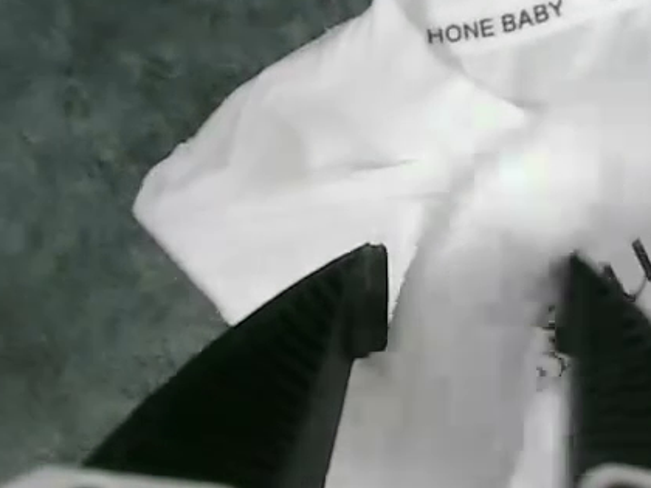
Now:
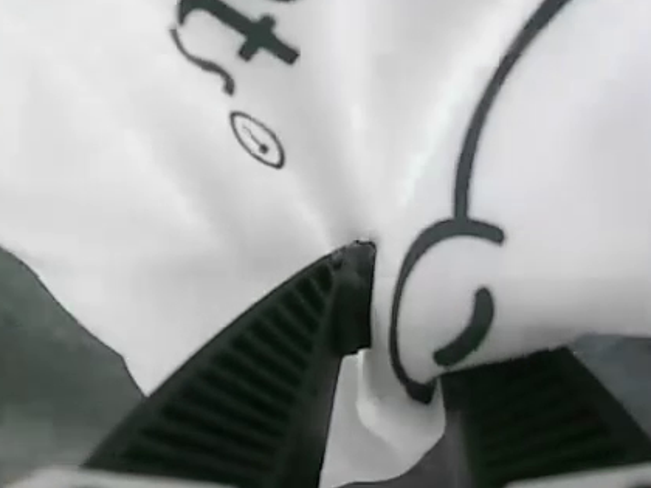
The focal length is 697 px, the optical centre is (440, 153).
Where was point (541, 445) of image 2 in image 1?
on the gripper
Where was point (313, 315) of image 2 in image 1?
on the gripper
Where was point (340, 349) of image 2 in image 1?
on the gripper
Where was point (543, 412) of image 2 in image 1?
on the gripper
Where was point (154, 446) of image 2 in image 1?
on the gripper
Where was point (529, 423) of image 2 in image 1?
on the gripper
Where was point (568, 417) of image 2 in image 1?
on the gripper
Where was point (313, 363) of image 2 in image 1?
on the gripper
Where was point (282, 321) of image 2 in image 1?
on the gripper
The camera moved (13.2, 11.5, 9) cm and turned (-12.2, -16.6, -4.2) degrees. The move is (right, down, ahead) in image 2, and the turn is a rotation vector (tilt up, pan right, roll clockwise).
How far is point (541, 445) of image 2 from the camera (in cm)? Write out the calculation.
Same point in image 1: it moves with the camera, so can't triangulate
Depth ≈ 8.5 cm
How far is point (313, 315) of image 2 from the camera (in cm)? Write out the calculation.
Same point in image 1: it moves with the camera, so can't triangulate
Depth ≈ 10.7 cm
